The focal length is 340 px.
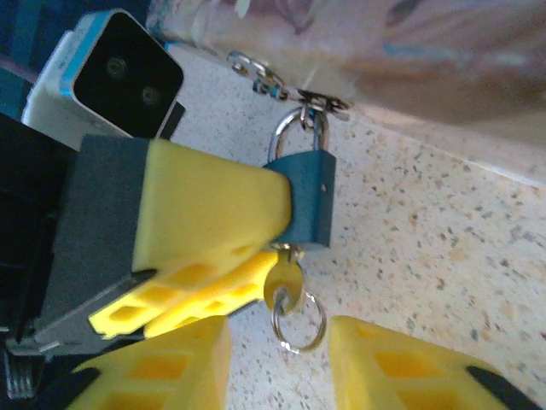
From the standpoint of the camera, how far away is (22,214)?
10.1 centimetres

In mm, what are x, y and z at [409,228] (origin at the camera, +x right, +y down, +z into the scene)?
(50, 7, 123)

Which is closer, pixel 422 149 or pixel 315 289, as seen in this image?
pixel 422 149

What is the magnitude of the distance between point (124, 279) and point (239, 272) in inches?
1.24

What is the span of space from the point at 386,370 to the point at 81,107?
0.133 meters

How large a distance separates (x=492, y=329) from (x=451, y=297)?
0.014 metres

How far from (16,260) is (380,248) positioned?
0.402 ft

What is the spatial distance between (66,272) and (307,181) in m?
0.066

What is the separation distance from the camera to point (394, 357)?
0.234ft

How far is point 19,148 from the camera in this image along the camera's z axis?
0.102 metres

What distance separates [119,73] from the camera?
5.28 inches

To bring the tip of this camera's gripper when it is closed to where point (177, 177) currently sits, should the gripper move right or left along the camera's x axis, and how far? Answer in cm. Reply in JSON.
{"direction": "left", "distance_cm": 2.5}

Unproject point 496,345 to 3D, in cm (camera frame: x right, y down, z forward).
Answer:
(6.3, 3.9, 9.4)

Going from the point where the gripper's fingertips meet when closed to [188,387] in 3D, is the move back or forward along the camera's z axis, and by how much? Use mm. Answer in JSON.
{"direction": "back", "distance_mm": 35}

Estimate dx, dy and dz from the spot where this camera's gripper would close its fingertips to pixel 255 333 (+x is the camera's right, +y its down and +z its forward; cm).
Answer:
(-1.2, 3.5, 9.3)

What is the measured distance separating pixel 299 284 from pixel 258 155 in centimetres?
14.7

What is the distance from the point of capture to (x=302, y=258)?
16.7 cm

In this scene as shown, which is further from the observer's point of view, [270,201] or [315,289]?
[315,289]

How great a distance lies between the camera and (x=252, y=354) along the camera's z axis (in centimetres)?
18.3

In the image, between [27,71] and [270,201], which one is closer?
[270,201]

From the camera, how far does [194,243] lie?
0.077 m

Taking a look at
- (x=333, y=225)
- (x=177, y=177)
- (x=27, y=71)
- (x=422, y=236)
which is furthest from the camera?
(x=27, y=71)

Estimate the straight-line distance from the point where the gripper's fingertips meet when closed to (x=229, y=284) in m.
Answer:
0.020

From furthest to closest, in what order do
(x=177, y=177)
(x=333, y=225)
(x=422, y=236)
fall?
(x=333, y=225) → (x=422, y=236) → (x=177, y=177)

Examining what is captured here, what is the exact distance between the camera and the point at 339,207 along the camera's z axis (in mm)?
154

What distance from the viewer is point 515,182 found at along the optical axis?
0.322ft

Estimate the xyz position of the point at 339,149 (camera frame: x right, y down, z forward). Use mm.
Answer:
(31, -28, 162)
